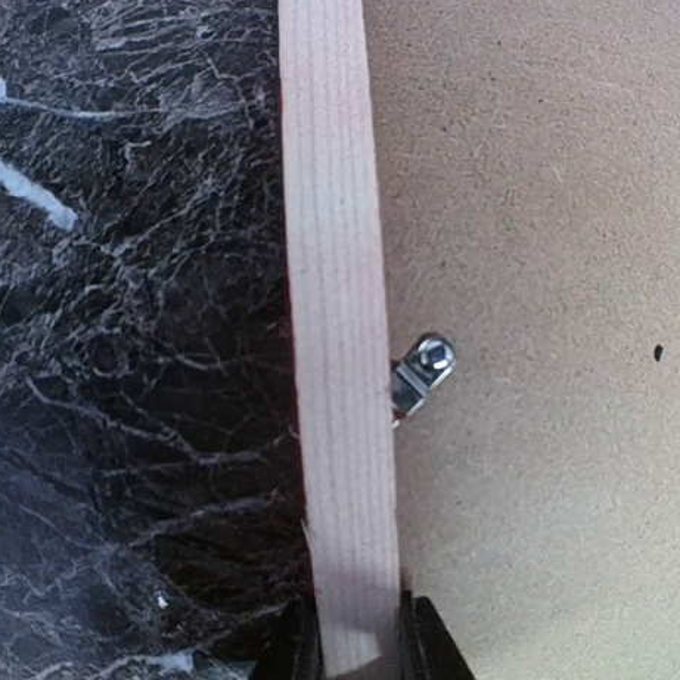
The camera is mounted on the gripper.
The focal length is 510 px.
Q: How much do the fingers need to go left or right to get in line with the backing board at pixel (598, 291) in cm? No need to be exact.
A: right: 5
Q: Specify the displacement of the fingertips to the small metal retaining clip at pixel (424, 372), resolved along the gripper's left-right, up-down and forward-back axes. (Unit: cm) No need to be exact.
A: right: 1, then up: 5, then forward: 2
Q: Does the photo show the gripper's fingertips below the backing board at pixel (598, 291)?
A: yes
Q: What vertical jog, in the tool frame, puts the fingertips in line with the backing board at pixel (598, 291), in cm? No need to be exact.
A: up: 6
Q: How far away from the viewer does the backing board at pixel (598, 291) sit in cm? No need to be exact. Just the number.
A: 10
